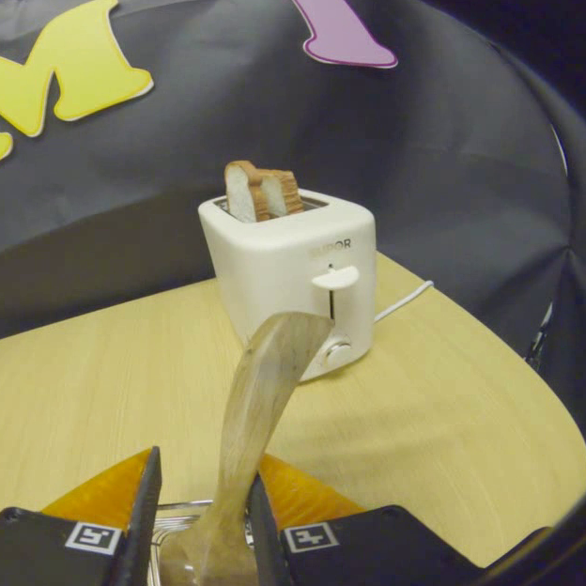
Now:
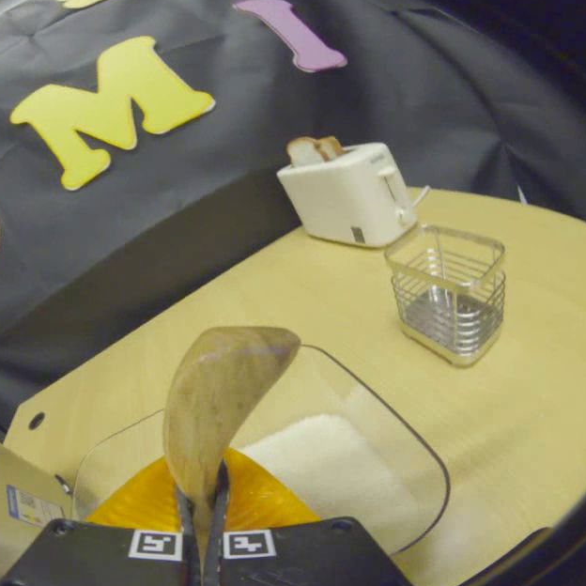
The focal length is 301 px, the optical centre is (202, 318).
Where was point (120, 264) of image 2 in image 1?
[2, 268]
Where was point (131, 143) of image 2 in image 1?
[36, 129]
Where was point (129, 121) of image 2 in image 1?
[41, 101]
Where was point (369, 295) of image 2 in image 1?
[201, 442]
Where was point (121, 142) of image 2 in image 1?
[26, 126]
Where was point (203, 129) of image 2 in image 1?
[125, 120]
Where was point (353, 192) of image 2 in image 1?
[249, 287]
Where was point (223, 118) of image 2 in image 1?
[158, 108]
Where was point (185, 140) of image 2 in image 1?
[98, 133]
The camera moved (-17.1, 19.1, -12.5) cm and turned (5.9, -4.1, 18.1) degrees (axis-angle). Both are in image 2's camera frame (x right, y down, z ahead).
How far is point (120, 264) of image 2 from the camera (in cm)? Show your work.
Match in image 1: (2, 268)
Lens distortion: too large to triangulate
Estimated depth ≈ 61.9 cm
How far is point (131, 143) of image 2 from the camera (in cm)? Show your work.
Match in image 1: (36, 129)
Lens distortion: too large to triangulate
Estimated depth ≈ 49.0 cm
